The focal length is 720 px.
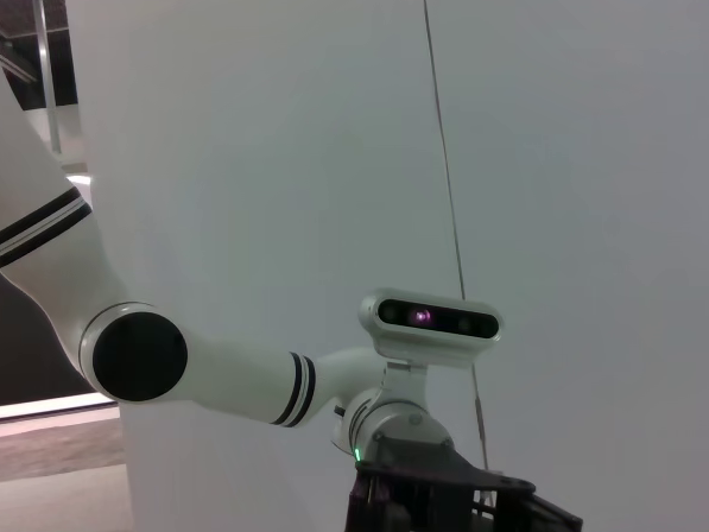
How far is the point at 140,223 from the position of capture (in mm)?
826

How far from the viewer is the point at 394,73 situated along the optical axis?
813 millimetres

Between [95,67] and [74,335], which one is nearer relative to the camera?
[74,335]

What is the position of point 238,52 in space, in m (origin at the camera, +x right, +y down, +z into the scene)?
(-0.131, -0.241, 0.820)

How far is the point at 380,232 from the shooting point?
81.3 cm

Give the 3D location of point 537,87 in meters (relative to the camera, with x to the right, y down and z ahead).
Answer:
(0.207, -0.203, 0.815)

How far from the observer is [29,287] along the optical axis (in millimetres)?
475

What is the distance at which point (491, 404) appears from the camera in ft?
2.71

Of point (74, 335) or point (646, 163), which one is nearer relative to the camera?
point (74, 335)

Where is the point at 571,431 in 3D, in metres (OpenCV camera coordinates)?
(0.249, 0.190, 0.822)

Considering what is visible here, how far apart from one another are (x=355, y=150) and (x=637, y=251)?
0.34 m

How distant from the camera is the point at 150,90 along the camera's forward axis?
0.82 meters

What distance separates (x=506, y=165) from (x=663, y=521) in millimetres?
442

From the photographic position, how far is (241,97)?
2.690 ft

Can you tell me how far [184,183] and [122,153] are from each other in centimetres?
7.7

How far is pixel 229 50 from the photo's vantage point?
82.1 centimetres

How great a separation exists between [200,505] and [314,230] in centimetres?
34.5

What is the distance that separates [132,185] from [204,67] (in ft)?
0.52

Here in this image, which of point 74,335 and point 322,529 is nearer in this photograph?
point 74,335

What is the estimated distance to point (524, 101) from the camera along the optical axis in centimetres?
81.5

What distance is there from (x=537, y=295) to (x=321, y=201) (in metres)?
0.27
